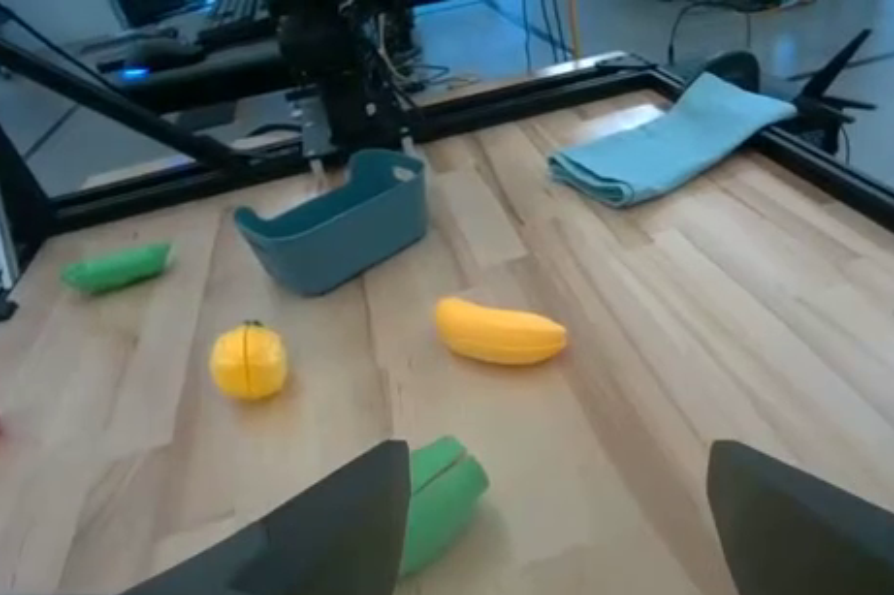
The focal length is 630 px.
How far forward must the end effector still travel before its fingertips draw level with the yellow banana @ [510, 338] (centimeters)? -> 27.6 centimeters ahead.
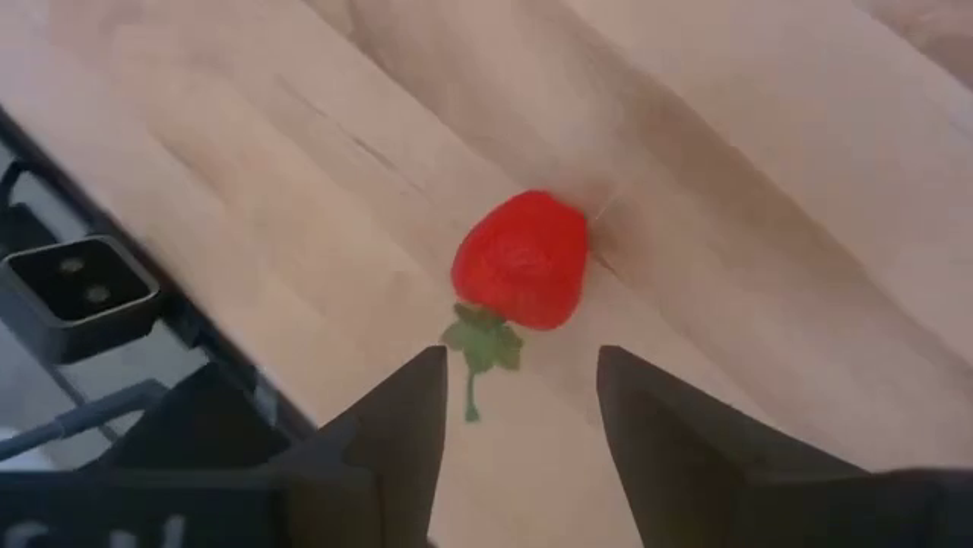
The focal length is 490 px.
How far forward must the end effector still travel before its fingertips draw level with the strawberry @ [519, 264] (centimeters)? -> 3.7 centimeters ahead.
